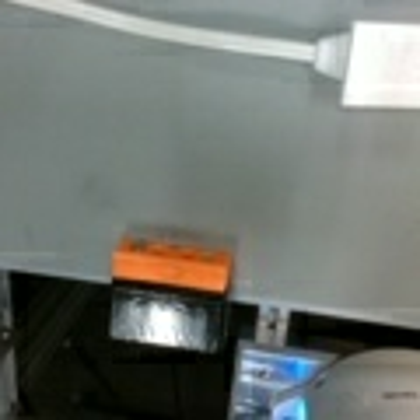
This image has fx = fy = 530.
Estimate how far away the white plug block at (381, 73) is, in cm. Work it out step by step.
Real size ≈ 2.8 cm
Endpoints: (381, 26), (381, 106)
Size in the image = 106 - 26 = 80 px
Depth = focal length · real size / size in the image = 530 · 2.8 / 80 = 18.6 cm
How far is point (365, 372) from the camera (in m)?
0.378
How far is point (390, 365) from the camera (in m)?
0.375
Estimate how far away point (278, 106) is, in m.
0.234
